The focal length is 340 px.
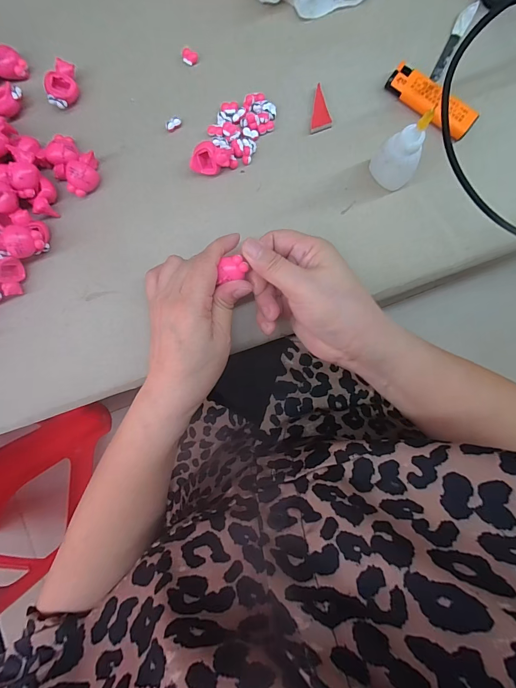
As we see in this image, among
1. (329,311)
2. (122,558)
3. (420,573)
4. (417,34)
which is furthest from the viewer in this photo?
(417,34)

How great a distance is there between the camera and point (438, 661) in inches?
5.86

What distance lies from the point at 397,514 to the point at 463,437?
9.6 cm

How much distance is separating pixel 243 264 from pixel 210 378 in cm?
8.8

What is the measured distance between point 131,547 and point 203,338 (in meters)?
0.171

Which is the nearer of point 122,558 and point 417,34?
point 122,558

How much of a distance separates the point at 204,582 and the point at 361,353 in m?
0.169

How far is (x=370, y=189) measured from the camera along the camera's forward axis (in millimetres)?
292

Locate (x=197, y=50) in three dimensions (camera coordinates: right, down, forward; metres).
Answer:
(-0.055, -0.264, 0.286)

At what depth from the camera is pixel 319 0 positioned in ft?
0.930

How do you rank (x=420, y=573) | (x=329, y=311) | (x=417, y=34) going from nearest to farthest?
(x=420, y=573) → (x=329, y=311) → (x=417, y=34)

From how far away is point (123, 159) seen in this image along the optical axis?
291mm

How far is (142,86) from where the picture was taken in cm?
28.9

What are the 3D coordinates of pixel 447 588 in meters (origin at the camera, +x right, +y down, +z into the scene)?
(0.083, 0.106, 0.161)

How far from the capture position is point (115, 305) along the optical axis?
0.961ft

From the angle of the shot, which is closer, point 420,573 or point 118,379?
point 420,573

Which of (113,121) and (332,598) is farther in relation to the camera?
(113,121)

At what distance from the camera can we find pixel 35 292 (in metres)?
0.294

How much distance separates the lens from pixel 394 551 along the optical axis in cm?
17.9

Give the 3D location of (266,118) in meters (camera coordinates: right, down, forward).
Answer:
(0.007, -0.196, 0.283)

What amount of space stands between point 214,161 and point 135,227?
3.48 inches

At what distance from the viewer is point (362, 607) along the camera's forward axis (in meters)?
0.174

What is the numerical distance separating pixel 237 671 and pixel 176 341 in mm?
168
